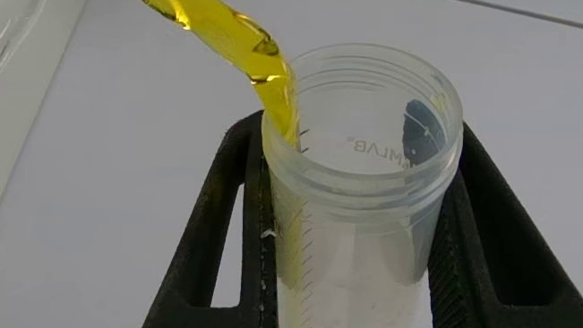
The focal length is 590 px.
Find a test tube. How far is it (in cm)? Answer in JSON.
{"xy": [363, 106], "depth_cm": 16.3}
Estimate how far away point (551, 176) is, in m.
0.350
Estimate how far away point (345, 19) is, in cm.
38.2
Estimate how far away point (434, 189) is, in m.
0.127
